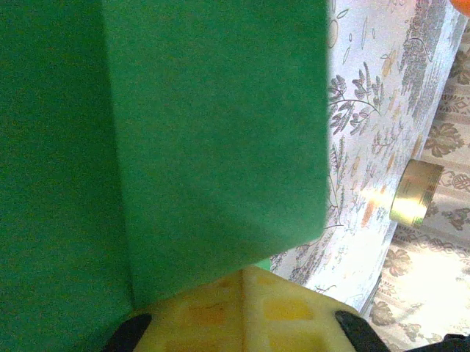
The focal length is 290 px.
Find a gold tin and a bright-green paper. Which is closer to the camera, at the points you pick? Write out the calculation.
Gold tin: at (420, 177), depth ≈ 38.2 cm
Bright-green paper: at (164, 142), depth ≈ 5.7 cm
Comparison: 5.7 < 38.2
Closer to the camera: bright-green paper
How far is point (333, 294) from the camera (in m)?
0.256
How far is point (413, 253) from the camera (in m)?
0.613
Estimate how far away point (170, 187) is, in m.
0.061
